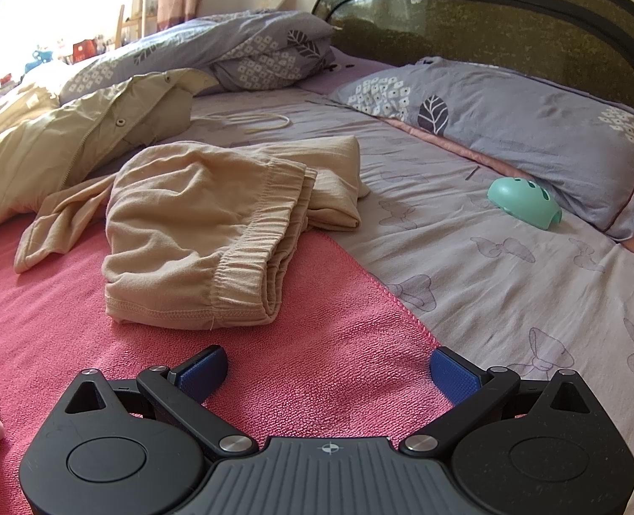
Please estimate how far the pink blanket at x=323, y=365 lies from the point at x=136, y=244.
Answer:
126 millimeters
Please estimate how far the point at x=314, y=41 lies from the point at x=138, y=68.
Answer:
505 millimeters
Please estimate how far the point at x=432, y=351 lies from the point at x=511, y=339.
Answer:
59 millimeters
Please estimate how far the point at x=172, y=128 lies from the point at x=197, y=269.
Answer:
423 millimeters
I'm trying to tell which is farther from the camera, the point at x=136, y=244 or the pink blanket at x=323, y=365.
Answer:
the point at x=136, y=244
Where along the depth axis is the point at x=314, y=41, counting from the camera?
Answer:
780 millimeters
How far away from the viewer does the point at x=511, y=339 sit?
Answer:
146 millimeters
